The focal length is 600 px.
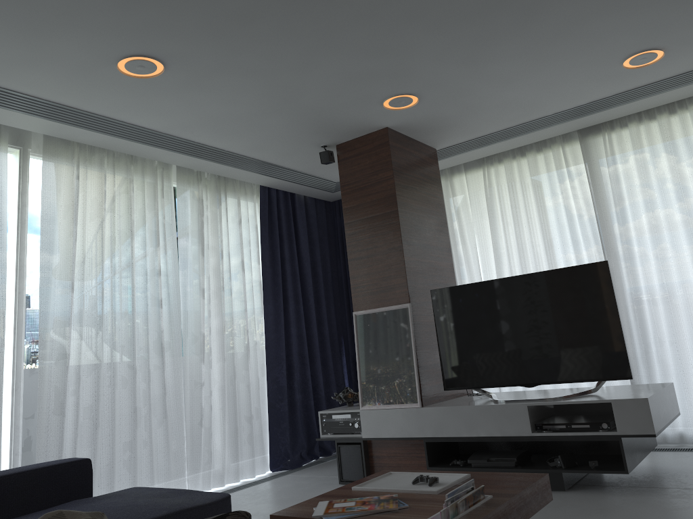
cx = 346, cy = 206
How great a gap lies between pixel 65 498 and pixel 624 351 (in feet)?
10.5

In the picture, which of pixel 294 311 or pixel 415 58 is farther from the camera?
pixel 294 311

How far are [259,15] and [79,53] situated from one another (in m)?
0.98

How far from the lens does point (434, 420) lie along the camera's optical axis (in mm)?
3944

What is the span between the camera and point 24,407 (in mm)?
3818

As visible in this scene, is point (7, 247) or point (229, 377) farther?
point (229, 377)

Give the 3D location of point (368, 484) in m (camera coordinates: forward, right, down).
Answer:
(2.57, 0.09, 1.20)

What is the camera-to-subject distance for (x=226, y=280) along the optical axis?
5.16 m

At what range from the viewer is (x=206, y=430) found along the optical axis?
15.2 feet

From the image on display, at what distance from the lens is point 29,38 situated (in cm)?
293

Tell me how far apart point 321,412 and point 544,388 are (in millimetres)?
1937

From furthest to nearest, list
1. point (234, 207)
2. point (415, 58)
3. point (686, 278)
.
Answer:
1. point (234, 207)
2. point (686, 278)
3. point (415, 58)

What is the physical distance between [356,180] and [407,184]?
1.28 ft

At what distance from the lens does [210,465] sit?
457 centimetres

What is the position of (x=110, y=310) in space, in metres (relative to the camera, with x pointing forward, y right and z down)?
(4.21, -1.66, 0.74)

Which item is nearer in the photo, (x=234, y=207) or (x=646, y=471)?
(x=646, y=471)

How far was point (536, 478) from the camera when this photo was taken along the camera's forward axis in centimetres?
238

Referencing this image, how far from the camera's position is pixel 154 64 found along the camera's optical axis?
329 cm

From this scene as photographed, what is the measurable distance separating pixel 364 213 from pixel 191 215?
152 centimetres

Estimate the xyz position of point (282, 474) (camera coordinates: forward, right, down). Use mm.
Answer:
(4955, -530, 2223)

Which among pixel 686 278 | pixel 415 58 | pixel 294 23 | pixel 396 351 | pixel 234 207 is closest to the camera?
pixel 294 23

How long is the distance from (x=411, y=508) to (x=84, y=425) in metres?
2.66

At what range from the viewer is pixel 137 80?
11.3 feet
